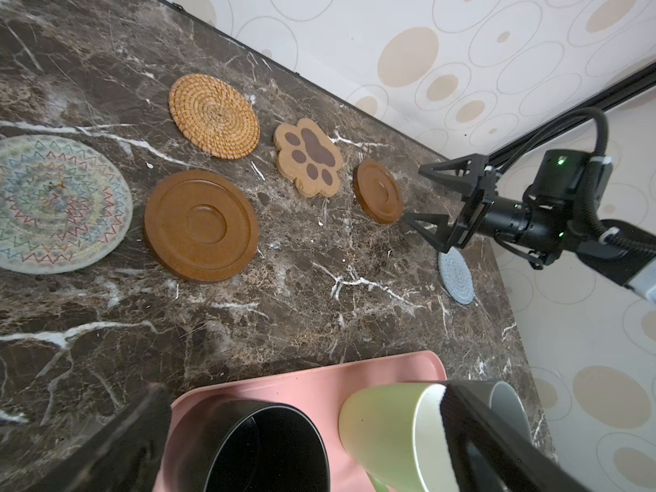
[request] Give your best guess for how wide the brown wooden coaster at 201,222 is. Answer in inches. Number only.
[reply] 4.2
[request] The brown wooden coaster at 201,222 — depth, in inches? Number only.
[reply] 10.8
[request] Compute the depth of the beige woven round in camera coordinates. Answer in inches. Number only.
[reply] 12.7
[request] What distance is the black cup from the camera at, in inches? Number only.
[reply] 9.2
[request] How far from the black cup at 245,445 is the brown wooden coaster at 201,222, in inches? Number only.
[reply] 7.5
